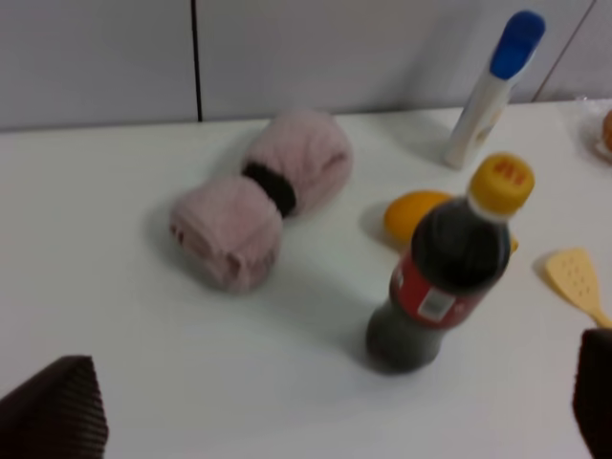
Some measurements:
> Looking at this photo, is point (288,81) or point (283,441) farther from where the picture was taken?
Point (288,81).
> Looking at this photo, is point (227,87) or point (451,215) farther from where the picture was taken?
Point (227,87).
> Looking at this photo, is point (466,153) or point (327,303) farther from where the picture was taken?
Point (466,153).
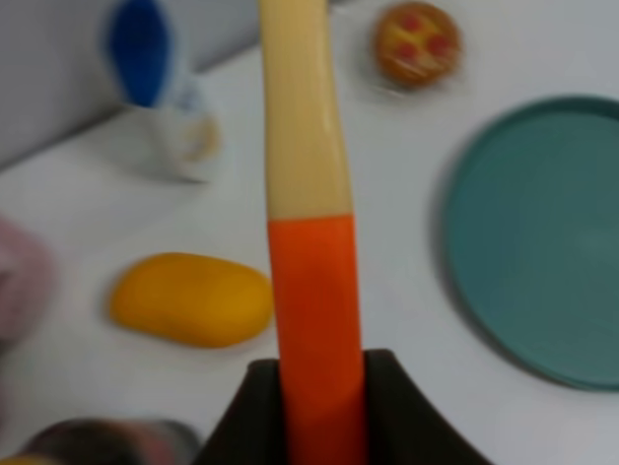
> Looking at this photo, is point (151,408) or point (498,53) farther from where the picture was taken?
Point (498,53).
